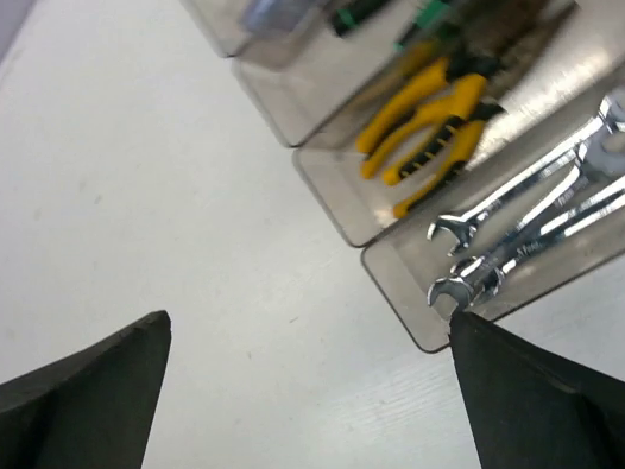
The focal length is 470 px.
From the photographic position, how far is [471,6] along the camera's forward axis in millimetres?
287

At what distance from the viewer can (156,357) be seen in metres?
0.135

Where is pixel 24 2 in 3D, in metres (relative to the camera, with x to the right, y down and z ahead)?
(-0.295, -0.237, 0.482)

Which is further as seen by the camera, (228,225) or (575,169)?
(228,225)

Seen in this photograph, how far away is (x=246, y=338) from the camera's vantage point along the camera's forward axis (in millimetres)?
419

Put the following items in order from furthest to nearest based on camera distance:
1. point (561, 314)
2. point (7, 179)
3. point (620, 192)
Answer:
point (7, 179), point (561, 314), point (620, 192)

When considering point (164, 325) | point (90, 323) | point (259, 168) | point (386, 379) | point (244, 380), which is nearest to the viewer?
point (164, 325)

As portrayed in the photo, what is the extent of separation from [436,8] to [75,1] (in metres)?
0.363

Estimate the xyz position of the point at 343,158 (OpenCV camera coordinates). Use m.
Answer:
(0.024, -0.057, 0.354)

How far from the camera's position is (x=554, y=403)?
84 mm

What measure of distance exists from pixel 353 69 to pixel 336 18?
0.036 meters

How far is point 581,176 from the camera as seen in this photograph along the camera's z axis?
0.282m

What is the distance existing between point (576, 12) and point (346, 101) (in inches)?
5.98

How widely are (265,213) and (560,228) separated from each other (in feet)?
0.722

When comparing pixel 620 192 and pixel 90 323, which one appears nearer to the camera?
pixel 620 192

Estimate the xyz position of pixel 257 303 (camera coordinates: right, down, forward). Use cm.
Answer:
(-4.9, 6.1, 40.9)

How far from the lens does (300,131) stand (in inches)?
14.49

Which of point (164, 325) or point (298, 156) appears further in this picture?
point (298, 156)

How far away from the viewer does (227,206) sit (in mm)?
410

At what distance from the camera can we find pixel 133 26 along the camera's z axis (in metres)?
0.433

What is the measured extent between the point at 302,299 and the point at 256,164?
11.9 cm

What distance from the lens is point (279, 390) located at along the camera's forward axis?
410 millimetres
